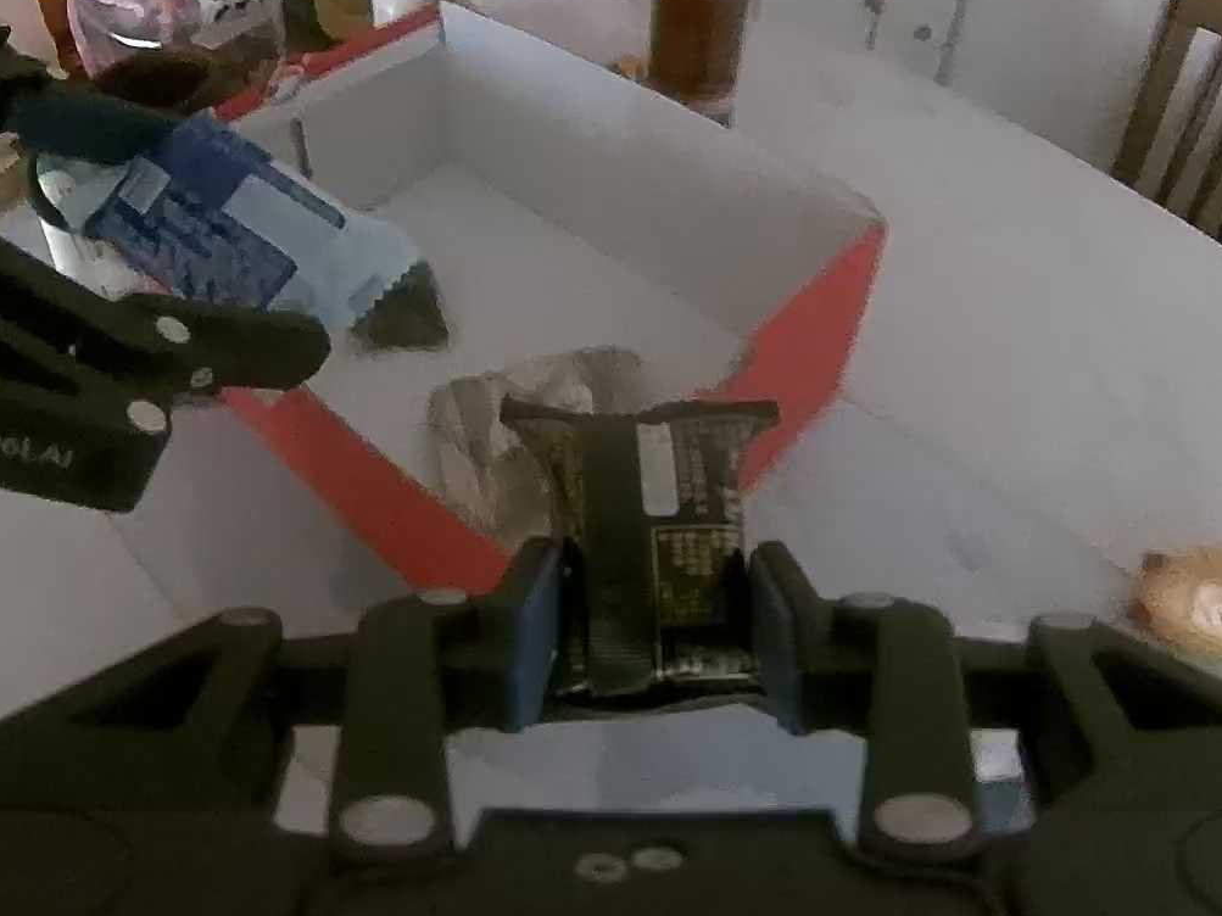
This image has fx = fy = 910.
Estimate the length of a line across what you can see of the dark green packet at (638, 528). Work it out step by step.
Physical size ≈ 4.8 cm
Edge pixels: (637, 705), (639, 413)
Size in pixels = √((639 − 637)² + (705 − 413)²) = 292 px
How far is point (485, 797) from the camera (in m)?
0.29
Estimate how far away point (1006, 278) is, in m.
0.50
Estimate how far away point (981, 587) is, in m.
0.37
